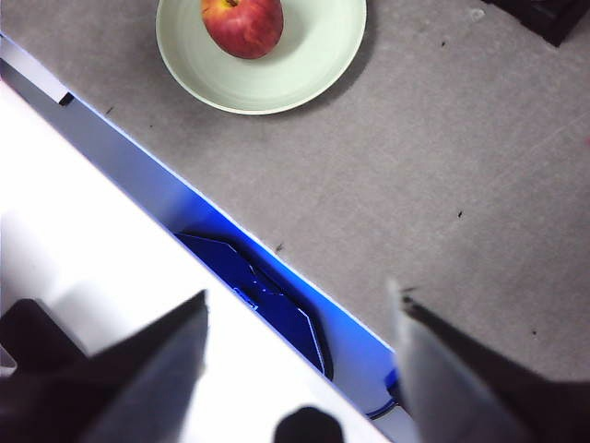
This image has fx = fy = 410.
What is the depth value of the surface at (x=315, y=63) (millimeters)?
398 millimeters
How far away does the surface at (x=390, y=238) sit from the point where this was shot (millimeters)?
367 millimeters
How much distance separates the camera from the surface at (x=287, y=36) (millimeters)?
411 millimeters
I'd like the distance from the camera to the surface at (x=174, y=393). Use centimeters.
10.2 centimeters
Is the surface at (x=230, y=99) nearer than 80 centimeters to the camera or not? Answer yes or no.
Yes
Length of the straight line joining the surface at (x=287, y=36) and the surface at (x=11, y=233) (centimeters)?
32.4 centimeters
